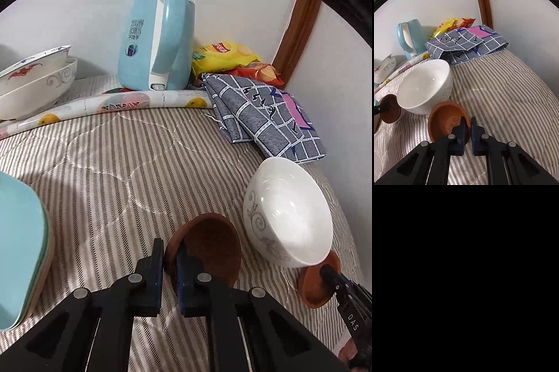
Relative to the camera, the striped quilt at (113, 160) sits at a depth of 19.6 cm.
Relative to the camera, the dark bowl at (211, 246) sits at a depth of 13.1 cm.
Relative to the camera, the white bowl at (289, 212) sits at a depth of 19.4 cm.
